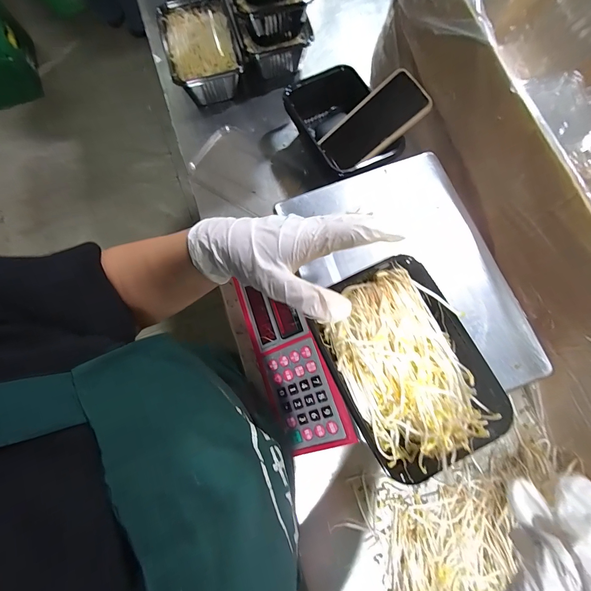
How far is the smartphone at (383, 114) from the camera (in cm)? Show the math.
Edges: (331, 162), (420, 85)
Physical span across the line of sight ~ 17.1 cm
Apparent span = sqrt((420 - 331)**2 + (162 - 85)**2) = 118 px
Focal length ~ 320 px
Depth = focal length * physical span / apparent span = 320 * 17.1 / 118 = 46.4 cm
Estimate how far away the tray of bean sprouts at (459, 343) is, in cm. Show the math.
Edges: (331, 286), (438, 472)
Physical span across the line of sight ~ 19.3 cm
Apparent span = sqrt((438 - 331)**2 + (472 - 286)**2) = 215 px
Depth = focal length * physical span / apparent span = 320 * 19.3 / 215 = 28.7 cm
